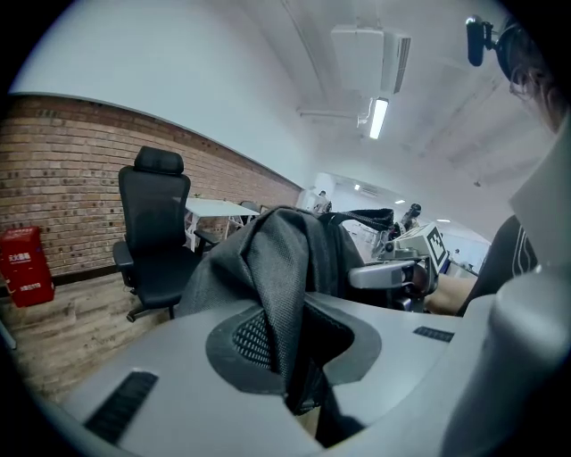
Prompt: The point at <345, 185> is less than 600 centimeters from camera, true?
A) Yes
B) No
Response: A

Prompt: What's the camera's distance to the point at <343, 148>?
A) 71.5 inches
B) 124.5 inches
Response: B

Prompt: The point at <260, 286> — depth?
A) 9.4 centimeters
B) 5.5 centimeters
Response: A

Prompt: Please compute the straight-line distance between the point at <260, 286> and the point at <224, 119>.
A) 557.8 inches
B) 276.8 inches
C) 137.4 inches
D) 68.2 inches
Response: D

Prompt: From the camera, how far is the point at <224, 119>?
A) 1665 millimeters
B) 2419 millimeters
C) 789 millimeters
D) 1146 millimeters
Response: D

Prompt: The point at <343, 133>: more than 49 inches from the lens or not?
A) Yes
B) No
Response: A

